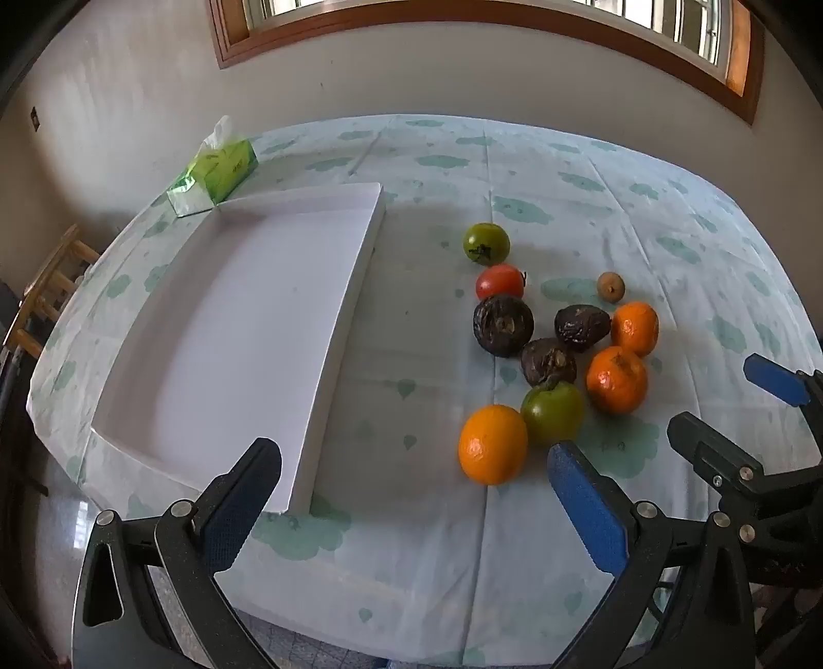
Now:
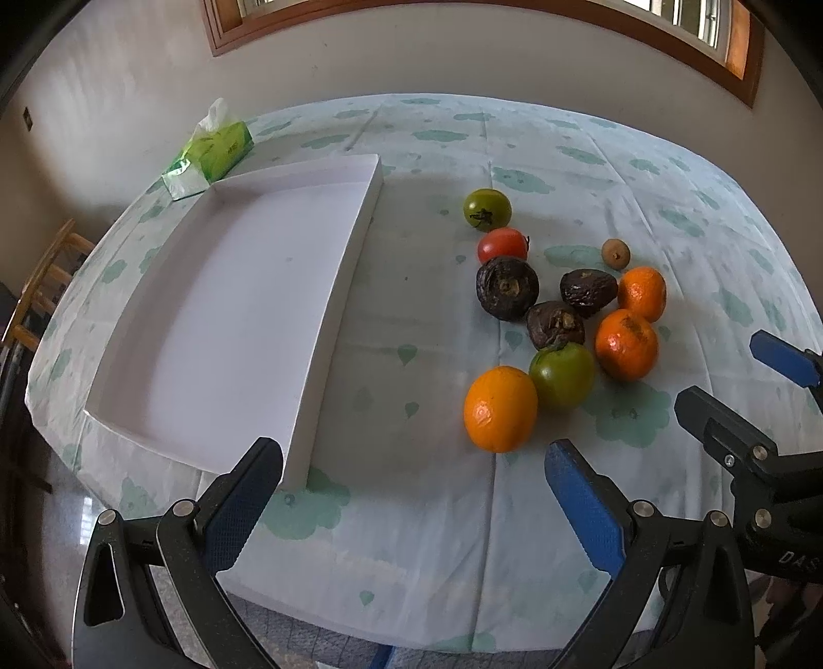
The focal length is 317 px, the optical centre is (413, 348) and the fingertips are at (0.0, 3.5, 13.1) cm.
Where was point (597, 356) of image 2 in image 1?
[588, 392]
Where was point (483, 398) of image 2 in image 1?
[477, 436]
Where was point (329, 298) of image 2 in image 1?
[333, 331]
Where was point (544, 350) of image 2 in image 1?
[536, 388]
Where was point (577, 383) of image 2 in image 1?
[567, 419]
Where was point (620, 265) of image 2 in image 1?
[615, 299]
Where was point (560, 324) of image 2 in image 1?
[553, 363]
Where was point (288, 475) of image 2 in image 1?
[294, 500]
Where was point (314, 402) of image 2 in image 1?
[318, 433]
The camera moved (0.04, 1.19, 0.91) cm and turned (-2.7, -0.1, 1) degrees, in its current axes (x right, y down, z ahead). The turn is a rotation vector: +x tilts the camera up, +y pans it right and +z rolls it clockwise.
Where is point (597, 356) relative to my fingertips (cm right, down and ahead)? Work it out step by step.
In image 1: (588, 392)
Lens distortion: too large to triangulate
Depth by eye ≈ 16.4 cm
Right of the camera ≈ 10.8 cm
Down from the camera ≈ 0.5 cm
Offset = (right, down, depth) - fingertips = (10.8, 0.5, 16.4) - (0.0, 3.5, 13.1) = (10.8, -3.0, 3.3) cm
If I closed now, would that point be between the fingertips? no
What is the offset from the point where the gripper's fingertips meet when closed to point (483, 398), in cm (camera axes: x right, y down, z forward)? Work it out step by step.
In image 1: (477, 436)
Lens distortion: too large to triangulate
Depth by eye ≈ 13.8 cm
Right of the camera = (x - centre x) × depth / focal length = (483 - 413) × 13.8 / 317 = 3.0 cm
Down from the camera = (y - centre y) × depth / focal length = (398 - 348) × 13.8 / 317 = 2.2 cm
Offset = (right, down, depth) - fingertips = (3.0, 2.2, 13.8) - (0.0, 3.5, 13.1) = (3.0, -1.3, 0.7) cm
If I closed now, would that point be between the fingertips? maybe
